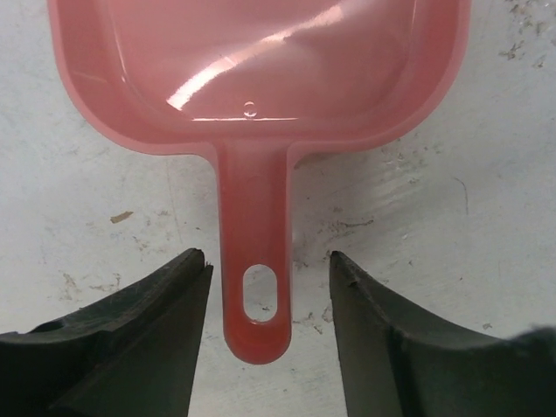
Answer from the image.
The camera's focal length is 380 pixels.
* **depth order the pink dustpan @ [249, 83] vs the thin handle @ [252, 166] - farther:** The pink dustpan.
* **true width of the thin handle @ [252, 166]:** 26 mm.
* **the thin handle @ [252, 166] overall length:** 83 mm.
